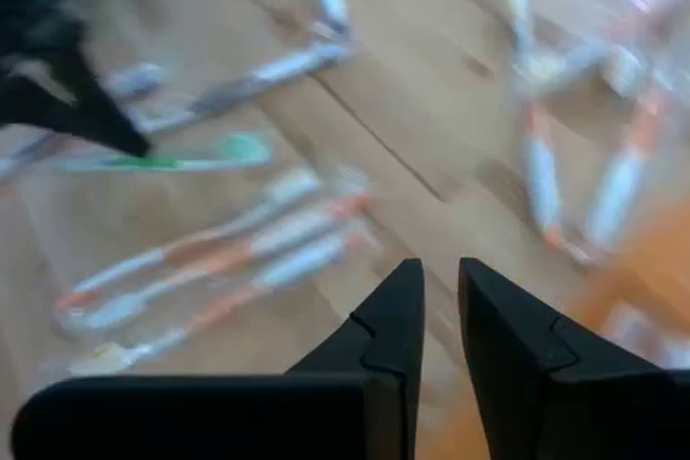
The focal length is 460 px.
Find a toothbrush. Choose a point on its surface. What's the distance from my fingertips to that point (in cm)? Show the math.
Where the fingertips would meet: pixel (450, 282), depth ≈ 10.9 cm
Toothbrush: pixel (298, 184), depth ≈ 29.6 cm
Forward = object depth − fingertip depth = 29.6 − 10.9 = 18.7 cm
Right of the fingertips ≈ -8.0 cm
Down from the fingertips ≈ -3.1 cm
Distance = √(forward² + right² + down²) = √(18.7² + (-8.0)² + (-3.1)²) = 20.6 cm
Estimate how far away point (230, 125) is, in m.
0.33
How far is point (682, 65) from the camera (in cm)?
27.5
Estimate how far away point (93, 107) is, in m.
0.26
